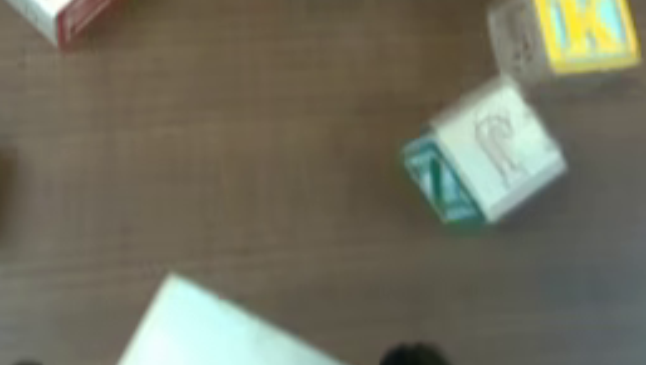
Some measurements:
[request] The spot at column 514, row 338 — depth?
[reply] 0.261 m
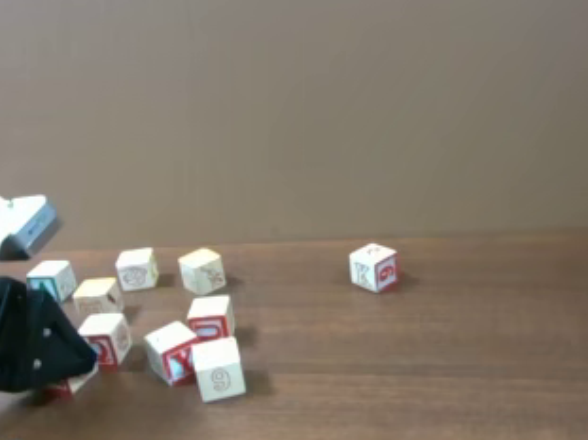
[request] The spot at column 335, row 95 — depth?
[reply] 0.591 m
